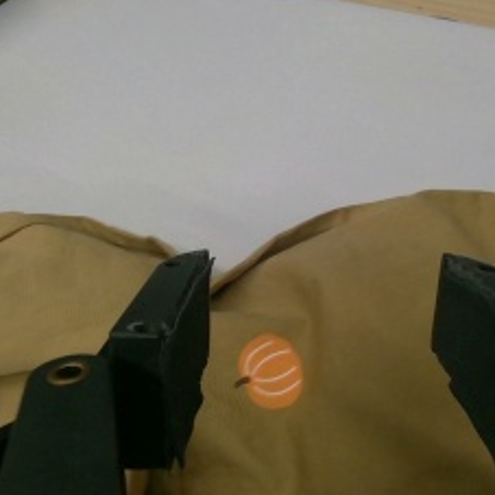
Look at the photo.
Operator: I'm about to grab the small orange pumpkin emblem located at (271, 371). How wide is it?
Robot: 0.023 m
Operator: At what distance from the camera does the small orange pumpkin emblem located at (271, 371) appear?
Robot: 0.174 m
